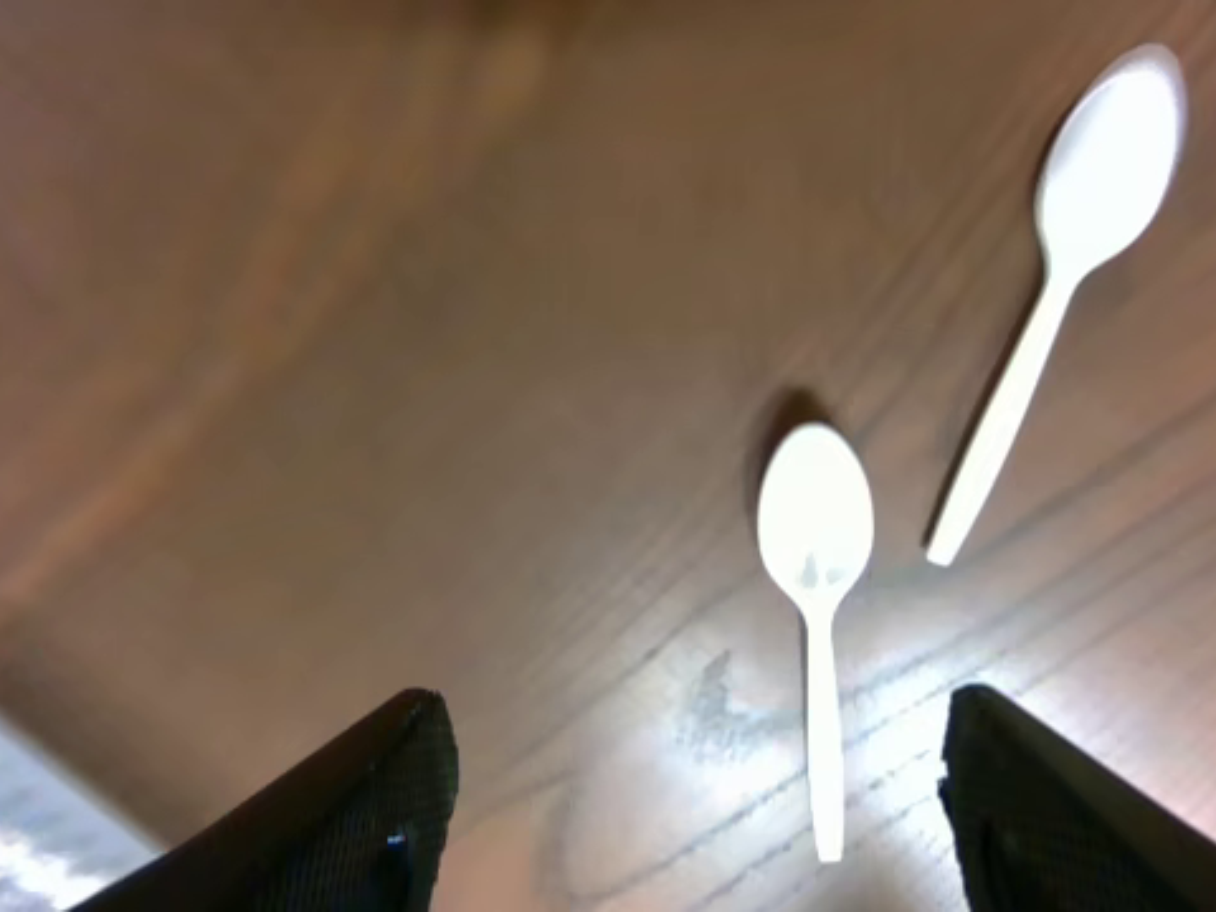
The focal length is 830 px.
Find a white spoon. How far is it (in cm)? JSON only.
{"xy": [1115, 148], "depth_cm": 25.0}
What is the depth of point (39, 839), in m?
0.307
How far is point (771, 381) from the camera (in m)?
0.274
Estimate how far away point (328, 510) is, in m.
0.288
